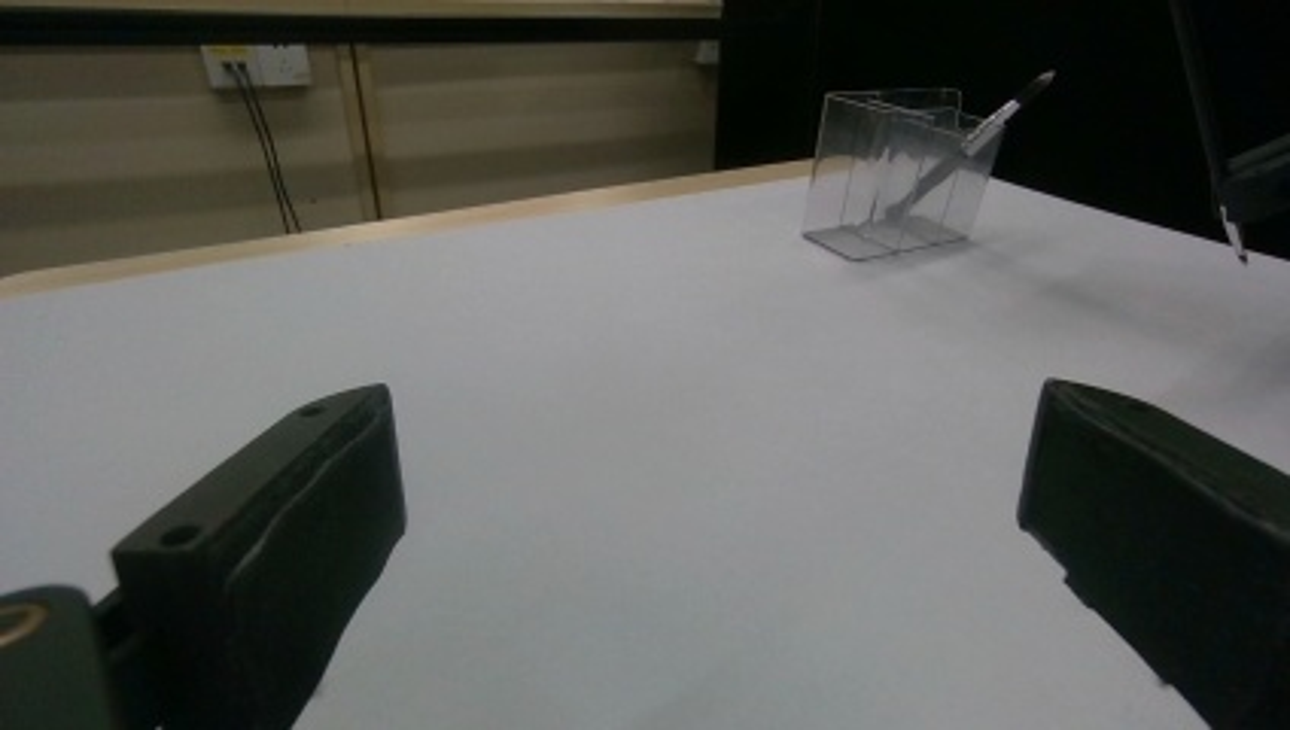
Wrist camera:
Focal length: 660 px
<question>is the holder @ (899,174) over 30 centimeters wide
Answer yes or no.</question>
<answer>No.</answer>
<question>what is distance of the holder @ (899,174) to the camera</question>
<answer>About 42.9 centimeters.</answer>
